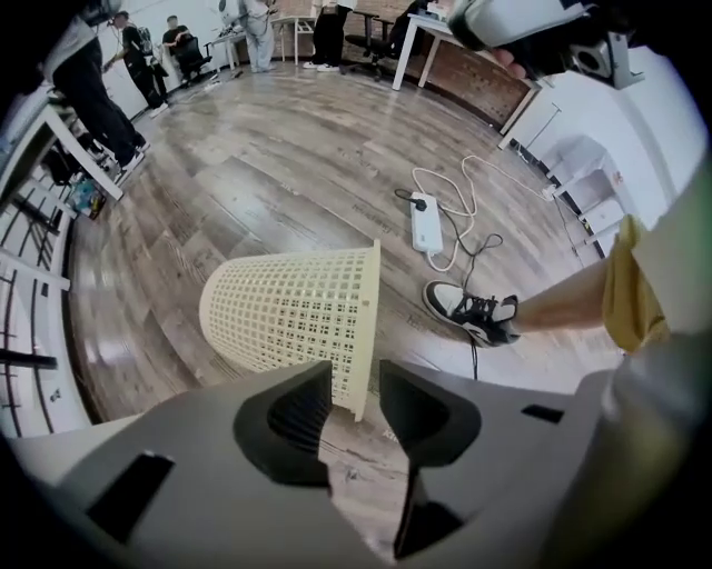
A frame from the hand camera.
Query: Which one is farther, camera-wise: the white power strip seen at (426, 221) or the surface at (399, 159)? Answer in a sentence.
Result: Given the white power strip seen at (426, 221) and the surface at (399, 159), the farther one from the lens is the surface at (399, 159).
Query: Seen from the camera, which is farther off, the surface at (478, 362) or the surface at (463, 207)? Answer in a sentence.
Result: Ranking the surface at (478, 362) and the surface at (463, 207) by depth, the farther comes out as the surface at (463, 207).
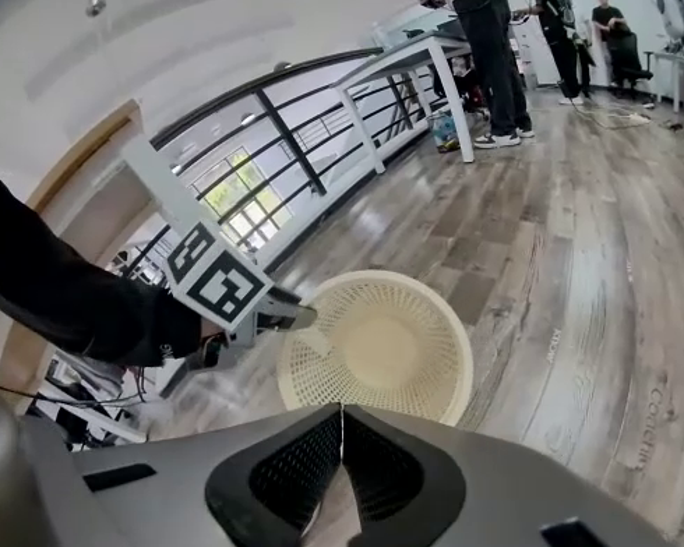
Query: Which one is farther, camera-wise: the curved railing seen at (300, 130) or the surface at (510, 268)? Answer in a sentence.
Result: Given the curved railing seen at (300, 130) and the surface at (510, 268), the farther one from the lens is the curved railing seen at (300, 130).
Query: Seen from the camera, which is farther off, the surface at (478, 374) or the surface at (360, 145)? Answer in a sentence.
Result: Ranking the surface at (478, 374) and the surface at (360, 145) by depth, the farther comes out as the surface at (360, 145).
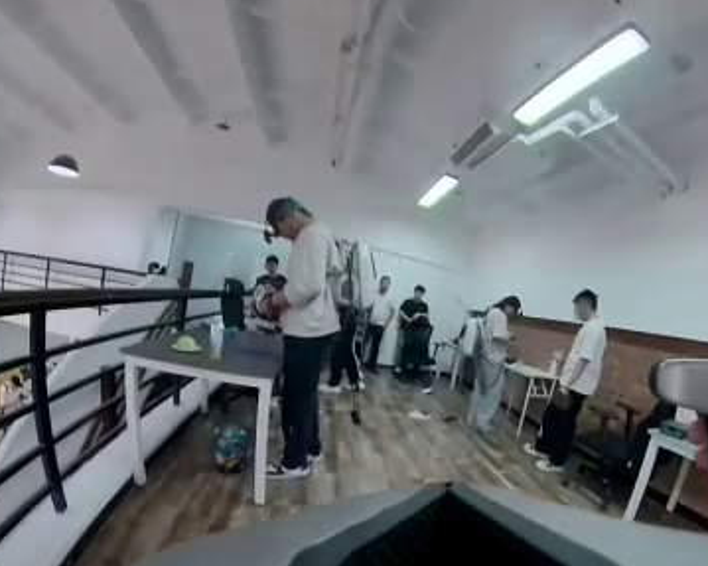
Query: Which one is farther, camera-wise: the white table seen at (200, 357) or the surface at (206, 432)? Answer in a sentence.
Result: Given the white table seen at (200, 357) and the surface at (206, 432), the farther one from the lens is the surface at (206, 432).
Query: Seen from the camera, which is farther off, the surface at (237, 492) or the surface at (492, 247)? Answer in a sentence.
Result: Ranking the surface at (237, 492) and the surface at (492, 247) by depth, the farther comes out as the surface at (492, 247).
